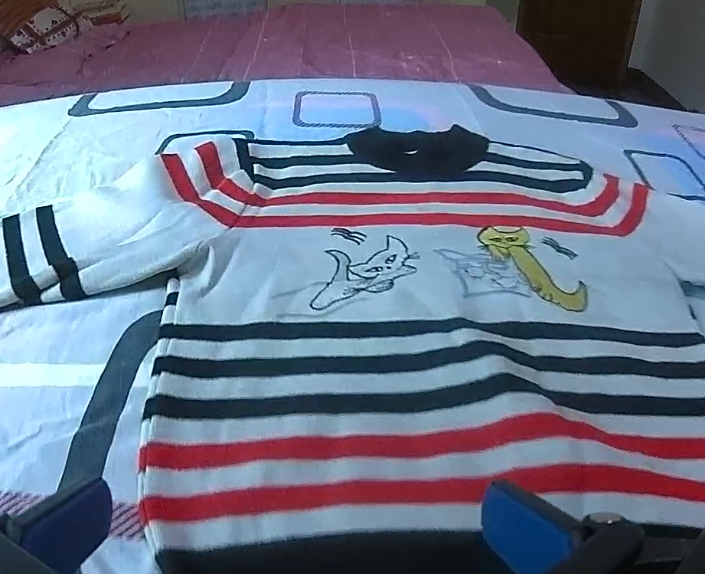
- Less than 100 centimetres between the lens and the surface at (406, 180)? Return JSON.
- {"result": true}
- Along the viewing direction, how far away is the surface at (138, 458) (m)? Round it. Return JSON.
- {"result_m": 0.30}
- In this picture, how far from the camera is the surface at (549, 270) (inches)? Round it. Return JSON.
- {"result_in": 18}
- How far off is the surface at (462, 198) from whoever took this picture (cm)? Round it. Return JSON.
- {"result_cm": 53}
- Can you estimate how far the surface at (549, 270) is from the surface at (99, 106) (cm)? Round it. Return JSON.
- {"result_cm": 60}
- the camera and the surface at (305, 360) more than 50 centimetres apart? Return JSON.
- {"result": false}
